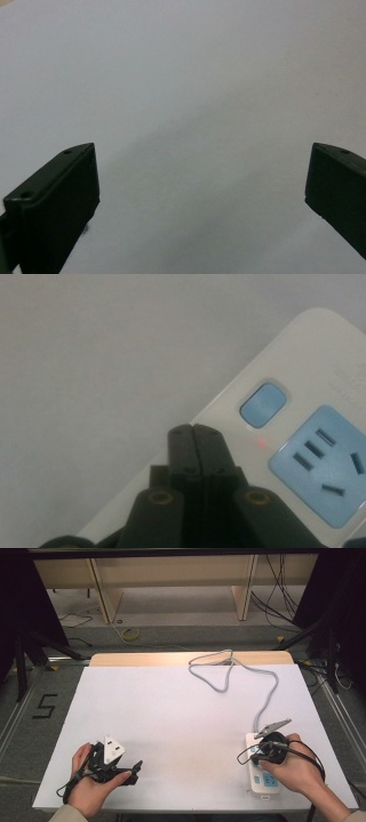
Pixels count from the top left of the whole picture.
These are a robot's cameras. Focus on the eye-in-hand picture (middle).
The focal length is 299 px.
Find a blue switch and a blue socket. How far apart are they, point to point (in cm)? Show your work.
Blue switch: pixel (263, 405), depth: about 11.6 cm
Blue socket: pixel (330, 463), depth: about 10.9 cm
Difference across the image: about 3.2 cm
Depth difference = 11.6 - 10.9 = 0.7 cm
Straight-line distance = sqrt(difference across the image^2 + depth difference^2) = sqrt(3.2^2 + 0.7^2) = 3.3 cm
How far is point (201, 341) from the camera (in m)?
0.154
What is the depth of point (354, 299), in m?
0.153
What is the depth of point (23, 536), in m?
0.142
